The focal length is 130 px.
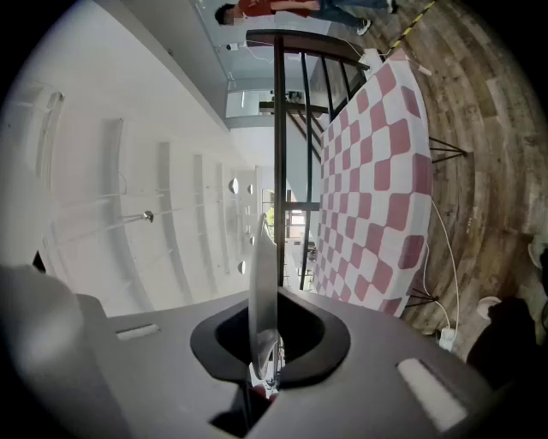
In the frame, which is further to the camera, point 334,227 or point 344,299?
point 334,227

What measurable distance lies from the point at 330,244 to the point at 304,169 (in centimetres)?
182.0

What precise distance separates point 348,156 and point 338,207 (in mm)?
219

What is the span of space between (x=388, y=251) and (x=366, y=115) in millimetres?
415

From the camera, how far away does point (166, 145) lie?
2.363 metres

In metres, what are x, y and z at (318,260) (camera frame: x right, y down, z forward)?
(0.282, 0.240, 0.782)

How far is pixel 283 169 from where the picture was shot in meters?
0.807

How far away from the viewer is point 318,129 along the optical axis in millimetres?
2046

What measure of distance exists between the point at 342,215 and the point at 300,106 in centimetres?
248.8

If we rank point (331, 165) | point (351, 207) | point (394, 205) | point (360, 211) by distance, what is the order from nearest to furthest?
point (394, 205), point (360, 211), point (351, 207), point (331, 165)

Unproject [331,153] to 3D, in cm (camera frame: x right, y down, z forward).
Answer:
(28.6, -34.7, 57.3)

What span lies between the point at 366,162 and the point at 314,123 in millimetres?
2451

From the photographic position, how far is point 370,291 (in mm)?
317

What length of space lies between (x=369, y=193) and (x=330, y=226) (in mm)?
314

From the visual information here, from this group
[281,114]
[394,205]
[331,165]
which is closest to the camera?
[394,205]

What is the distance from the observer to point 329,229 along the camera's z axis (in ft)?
2.123

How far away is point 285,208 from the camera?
0.868 meters

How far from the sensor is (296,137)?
82.56 inches

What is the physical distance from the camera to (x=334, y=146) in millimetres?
537

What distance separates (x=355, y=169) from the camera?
40.1cm

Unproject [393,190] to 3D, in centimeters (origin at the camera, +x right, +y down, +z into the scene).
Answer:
(29.3, -7.8, 24.9)

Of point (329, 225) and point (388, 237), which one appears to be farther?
point (329, 225)

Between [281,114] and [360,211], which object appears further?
[281,114]
